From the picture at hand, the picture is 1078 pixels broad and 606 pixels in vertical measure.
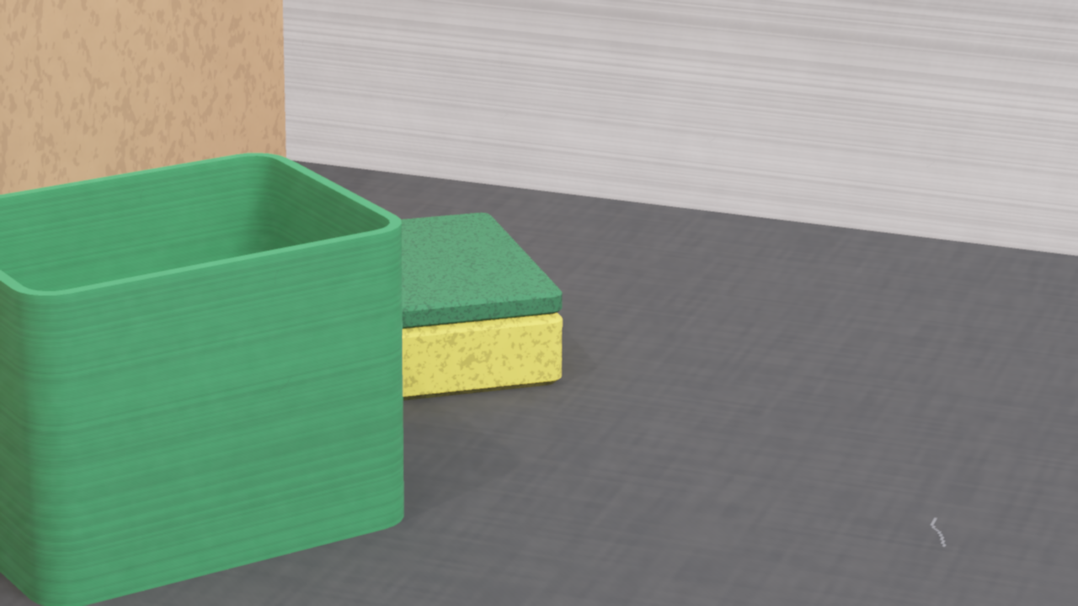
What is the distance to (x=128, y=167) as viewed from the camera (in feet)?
2.481

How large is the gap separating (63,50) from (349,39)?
0.341 meters

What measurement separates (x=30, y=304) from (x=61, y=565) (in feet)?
0.192

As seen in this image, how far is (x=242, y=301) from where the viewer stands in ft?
1.979

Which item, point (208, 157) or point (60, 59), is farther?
point (208, 157)

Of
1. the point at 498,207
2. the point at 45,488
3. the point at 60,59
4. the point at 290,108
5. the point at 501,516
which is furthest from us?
the point at 290,108

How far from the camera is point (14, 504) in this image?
604 millimetres

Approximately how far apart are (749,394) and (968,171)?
28.5cm

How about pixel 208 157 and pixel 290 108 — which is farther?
pixel 290 108

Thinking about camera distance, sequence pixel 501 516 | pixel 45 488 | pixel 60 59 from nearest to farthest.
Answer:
pixel 45 488 < pixel 501 516 < pixel 60 59

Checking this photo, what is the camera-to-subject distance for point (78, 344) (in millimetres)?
584

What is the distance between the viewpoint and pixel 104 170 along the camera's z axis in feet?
2.435

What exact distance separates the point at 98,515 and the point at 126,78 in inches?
7.21

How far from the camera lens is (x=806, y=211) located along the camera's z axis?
1006 mm

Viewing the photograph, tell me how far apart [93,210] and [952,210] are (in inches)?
16.35

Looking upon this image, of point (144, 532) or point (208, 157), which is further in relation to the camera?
point (208, 157)

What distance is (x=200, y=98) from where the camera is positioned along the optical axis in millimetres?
798

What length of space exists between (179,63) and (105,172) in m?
0.052

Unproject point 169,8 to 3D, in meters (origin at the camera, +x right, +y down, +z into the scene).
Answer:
(-0.100, -0.080, 0.771)

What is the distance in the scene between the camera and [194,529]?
61.3 cm

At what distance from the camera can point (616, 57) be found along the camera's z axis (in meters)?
1.012

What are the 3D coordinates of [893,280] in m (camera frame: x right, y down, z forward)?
(0.100, -0.006, 0.802)

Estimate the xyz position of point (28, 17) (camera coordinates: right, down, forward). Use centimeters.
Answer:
(-12.4, -6.9, 69.1)
